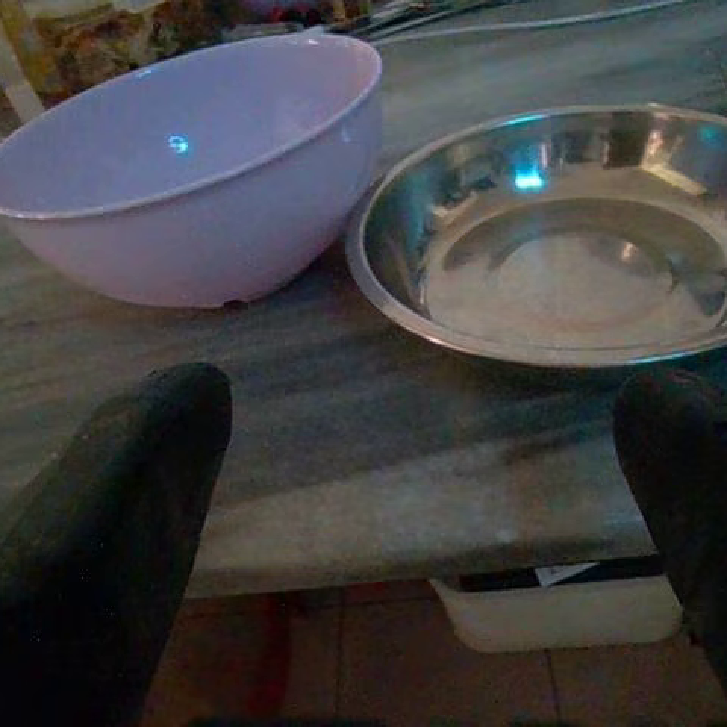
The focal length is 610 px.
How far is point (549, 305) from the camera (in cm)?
20.5
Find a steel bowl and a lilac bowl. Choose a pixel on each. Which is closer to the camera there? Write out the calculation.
Steel bowl: at (582, 235), depth: about 22.6 cm
Lilac bowl: at (185, 147), depth: about 28.5 cm
Comparison: 22.6 < 28.5
Closer: steel bowl
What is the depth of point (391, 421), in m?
0.18
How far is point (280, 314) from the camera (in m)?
0.23
